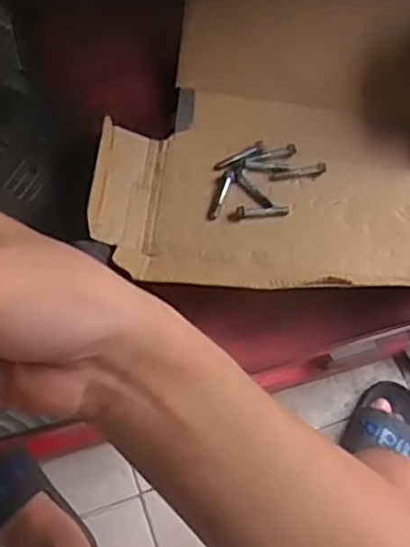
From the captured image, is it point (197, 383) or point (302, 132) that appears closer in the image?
point (197, 383)

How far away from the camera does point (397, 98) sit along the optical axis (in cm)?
53.1

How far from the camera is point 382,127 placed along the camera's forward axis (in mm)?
545

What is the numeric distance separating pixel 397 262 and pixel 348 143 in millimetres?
109

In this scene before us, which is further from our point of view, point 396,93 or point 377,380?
point 377,380

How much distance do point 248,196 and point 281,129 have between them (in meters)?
0.067

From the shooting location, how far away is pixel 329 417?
37.16 inches

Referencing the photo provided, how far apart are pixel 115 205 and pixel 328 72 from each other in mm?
198

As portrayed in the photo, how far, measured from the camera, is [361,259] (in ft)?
1.667

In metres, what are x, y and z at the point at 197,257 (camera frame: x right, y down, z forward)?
(-0.006, -0.012, 0.502)

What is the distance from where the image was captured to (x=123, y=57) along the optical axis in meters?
0.561

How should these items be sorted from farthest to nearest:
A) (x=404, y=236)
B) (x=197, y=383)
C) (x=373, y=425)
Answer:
(x=373, y=425) → (x=404, y=236) → (x=197, y=383)

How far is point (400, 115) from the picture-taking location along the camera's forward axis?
1.753 feet

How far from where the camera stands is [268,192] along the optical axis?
529mm

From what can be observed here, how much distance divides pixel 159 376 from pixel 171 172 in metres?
0.304

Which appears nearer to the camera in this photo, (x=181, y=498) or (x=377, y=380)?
(x=181, y=498)

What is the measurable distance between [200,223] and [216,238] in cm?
1.7

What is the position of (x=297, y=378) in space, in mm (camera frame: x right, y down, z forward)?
(115, 130, 860)

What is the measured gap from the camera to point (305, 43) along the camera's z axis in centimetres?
54.3

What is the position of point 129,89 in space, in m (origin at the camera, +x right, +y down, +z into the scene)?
(-0.061, -0.149, 0.563)

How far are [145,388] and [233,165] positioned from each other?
30.9 cm

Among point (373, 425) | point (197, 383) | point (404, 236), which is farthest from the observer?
point (373, 425)

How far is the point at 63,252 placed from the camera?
9.46 inches
